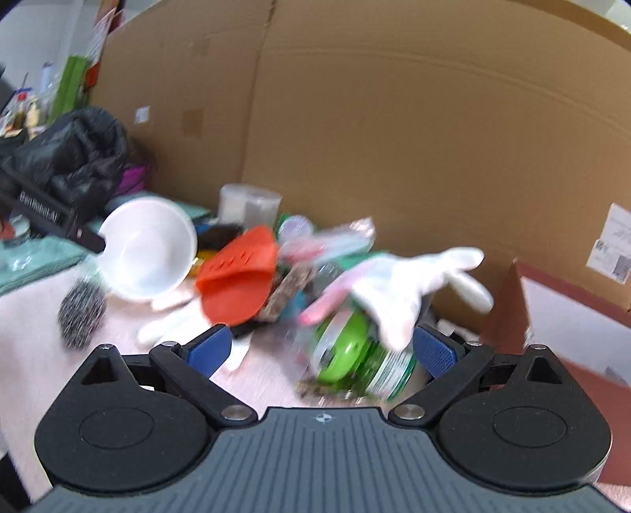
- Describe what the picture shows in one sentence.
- A black gripper with blue pads faces a cluttered pile of household items, including a white bowl, an orange item, a glove and a green jar, with a big sheet of cardboard behind them.
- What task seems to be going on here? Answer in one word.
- Sorting
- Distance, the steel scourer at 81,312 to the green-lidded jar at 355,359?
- 24.5 centimetres.
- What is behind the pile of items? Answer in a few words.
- A large piece of brown cardboard
